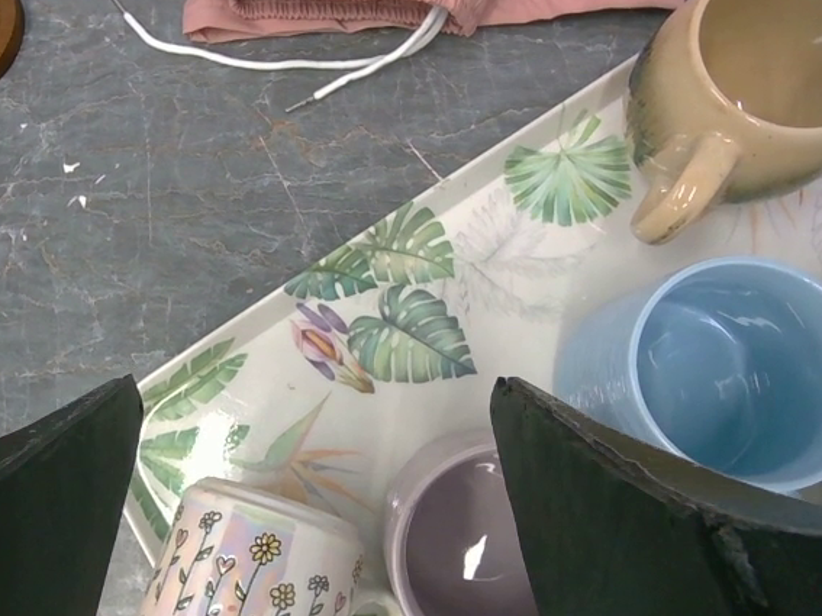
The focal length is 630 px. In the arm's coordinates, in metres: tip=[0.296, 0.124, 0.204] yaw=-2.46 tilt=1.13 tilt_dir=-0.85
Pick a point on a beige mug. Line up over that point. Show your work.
Beige mug: pixel (764, 77)
Where the gripper would land: (353, 435)
Offset right in the picture ≈ 0.218 m
Offset up in the picture ≈ 0.178 m
Picture right, in the arm's axes = (cos(yaw), sin(yaw)) = (cos(-2.46), sin(-2.46)) = (-0.777, -0.630)
Picture up, in the arm's axes = (-sin(yaw), cos(yaw)) = (0.630, -0.777)
Move = offset right · picture right + offset up · picture up = 0.218 · (-0.777, -0.630) + 0.178 · (0.630, -0.777) = (-0.057, -0.276) m
Target = tip + move = (0.296, 0.124) + (-0.057, -0.276) = (0.239, -0.152) m
Distance to move = √((-0.057)² + (-0.276)²) = 0.282 m
Lined up already (within 0.02 m)? 0.282 ≥ 0.02, so no
